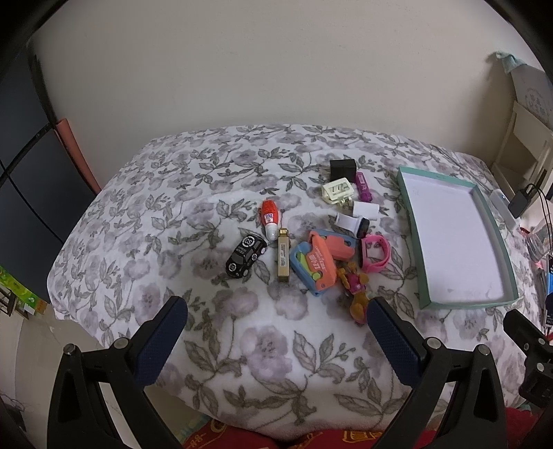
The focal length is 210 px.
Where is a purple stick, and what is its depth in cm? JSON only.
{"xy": [363, 186], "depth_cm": 37.3}
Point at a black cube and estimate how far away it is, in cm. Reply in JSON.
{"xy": [341, 168], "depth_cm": 37.5}
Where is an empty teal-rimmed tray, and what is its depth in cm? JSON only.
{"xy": [414, 220], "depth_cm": 28.8}
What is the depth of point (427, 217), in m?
0.321
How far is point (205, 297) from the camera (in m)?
0.288
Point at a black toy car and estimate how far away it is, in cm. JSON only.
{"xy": [246, 255], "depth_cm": 29.7}
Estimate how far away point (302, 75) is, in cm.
46.9
